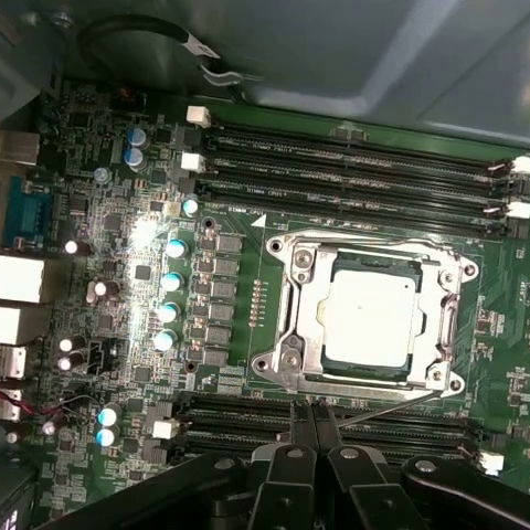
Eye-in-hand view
<question>Looking at the gripper camera image, is the cpu wider than 2.8 cm? Return a boolean.</question>
<answer>true</answer>
<question>Which horizontal direction should the cpu be moved so that it is in the centre of the image, not off to one side?</question>
<answer>left</answer>
